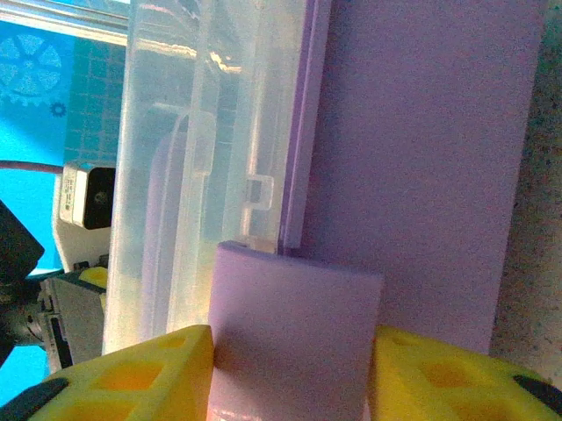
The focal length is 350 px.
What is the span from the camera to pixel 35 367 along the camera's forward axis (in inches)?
24.93

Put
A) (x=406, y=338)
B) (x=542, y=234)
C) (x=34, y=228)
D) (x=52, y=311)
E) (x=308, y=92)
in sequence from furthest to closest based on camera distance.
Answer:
(x=34, y=228) → (x=52, y=311) → (x=542, y=234) → (x=308, y=92) → (x=406, y=338)

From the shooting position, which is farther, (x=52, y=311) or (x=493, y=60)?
(x=52, y=311)

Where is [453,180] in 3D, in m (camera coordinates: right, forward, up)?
(0.053, 0.106, 0.010)

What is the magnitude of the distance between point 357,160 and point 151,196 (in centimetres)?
6.9

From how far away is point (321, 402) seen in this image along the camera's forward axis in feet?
0.28

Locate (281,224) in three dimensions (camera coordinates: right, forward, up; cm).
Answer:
(0.0, 10.2, -0.3)

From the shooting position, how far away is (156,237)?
0.381 feet

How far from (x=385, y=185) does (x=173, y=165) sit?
6.9 centimetres

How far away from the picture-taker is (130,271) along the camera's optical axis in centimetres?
11.7

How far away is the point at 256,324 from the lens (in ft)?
0.28

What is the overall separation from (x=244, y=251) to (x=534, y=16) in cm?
11.2

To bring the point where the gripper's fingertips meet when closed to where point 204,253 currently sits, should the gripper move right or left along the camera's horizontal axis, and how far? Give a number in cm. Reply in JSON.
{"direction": "left", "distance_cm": 2.7}

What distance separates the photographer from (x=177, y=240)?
0.12 metres

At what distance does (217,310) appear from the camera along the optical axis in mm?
89

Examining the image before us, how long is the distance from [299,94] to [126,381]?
3.40 inches

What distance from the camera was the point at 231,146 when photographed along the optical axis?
0.356 ft

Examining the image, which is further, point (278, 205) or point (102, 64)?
point (102, 64)

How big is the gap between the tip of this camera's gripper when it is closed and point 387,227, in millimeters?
45

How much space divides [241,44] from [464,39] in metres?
0.07

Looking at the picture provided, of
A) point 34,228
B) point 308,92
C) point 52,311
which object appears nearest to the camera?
point 308,92

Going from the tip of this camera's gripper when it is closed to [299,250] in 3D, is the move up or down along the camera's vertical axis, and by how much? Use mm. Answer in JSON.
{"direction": "up", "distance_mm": 24}

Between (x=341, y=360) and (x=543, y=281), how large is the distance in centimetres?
9.2

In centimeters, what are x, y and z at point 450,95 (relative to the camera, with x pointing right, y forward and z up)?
(5.1, 10.4, 3.6)

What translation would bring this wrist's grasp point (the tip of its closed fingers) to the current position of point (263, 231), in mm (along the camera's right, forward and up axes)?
(-7, 11, 29)

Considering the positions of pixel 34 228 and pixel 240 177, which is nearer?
pixel 240 177

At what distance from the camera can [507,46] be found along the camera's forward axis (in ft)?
0.34
